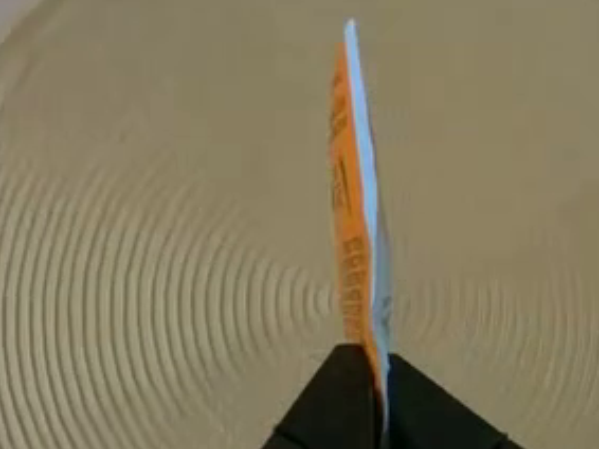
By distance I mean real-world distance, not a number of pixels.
1. distance from point x=212, y=314 to point x=24, y=244?
80 mm
2. Compute the depth of point x=56, y=189 in camera coordinates.
278 mm
3. Between point x=56, y=189 and point x=553, y=30, how far is it?
223 mm
4. Next, the distance between point x=39, y=333 and point x=28, y=441.
41 mm
